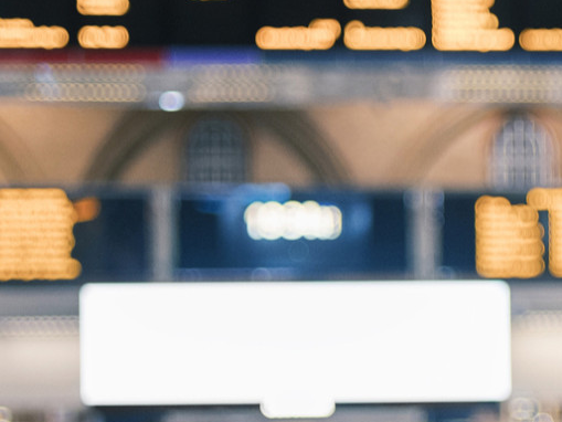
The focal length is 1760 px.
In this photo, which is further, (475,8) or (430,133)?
(430,133)

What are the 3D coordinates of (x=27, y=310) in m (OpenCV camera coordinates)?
(-2.27, 0.90, 15.89)

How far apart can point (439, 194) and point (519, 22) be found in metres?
8.76

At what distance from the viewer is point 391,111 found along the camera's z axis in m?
23.6

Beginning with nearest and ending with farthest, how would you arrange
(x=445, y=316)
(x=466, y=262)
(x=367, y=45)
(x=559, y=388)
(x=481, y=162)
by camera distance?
(x=367, y=45) < (x=445, y=316) < (x=466, y=262) < (x=559, y=388) < (x=481, y=162)

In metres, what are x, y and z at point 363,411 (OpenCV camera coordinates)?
(0.55, 1.32, 11.59)

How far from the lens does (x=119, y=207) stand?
14.9 m

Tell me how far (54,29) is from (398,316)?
22.7 ft

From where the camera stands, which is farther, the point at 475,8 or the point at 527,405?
the point at 527,405

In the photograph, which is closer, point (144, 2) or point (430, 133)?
point (144, 2)

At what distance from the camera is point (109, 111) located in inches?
936

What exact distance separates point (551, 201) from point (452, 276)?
3.20ft

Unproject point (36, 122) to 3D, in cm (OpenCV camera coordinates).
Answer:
(-324, -118, 2364)

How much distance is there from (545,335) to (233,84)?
46.0ft

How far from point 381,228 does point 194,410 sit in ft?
9.00

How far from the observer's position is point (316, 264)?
13444mm

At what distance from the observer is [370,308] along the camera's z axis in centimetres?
1146

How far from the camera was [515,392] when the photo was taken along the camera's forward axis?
17817 millimetres

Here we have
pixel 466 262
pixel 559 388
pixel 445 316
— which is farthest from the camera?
pixel 559 388

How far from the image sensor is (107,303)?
38.2 ft

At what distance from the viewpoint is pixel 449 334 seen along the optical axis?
11595 millimetres

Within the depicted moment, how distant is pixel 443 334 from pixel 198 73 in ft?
22.8

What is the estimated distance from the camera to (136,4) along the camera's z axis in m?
4.86
